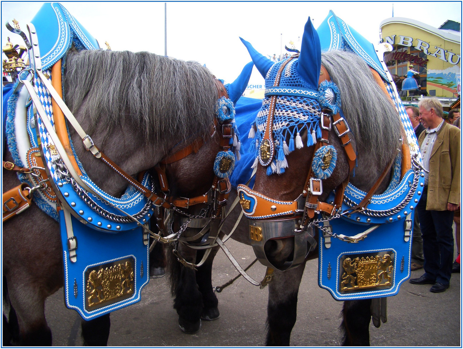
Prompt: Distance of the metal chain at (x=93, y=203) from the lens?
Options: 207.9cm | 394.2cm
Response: 207.9cm

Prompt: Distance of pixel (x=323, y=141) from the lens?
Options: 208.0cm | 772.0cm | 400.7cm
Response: 208.0cm

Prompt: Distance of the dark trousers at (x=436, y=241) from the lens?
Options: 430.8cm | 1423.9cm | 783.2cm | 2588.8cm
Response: 430.8cm

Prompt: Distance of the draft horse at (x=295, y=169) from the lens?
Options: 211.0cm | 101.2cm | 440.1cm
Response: 211.0cm

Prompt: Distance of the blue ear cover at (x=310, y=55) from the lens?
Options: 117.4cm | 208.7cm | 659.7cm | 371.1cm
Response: 208.7cm

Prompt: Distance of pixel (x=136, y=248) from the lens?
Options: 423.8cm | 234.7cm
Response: 234.7cm

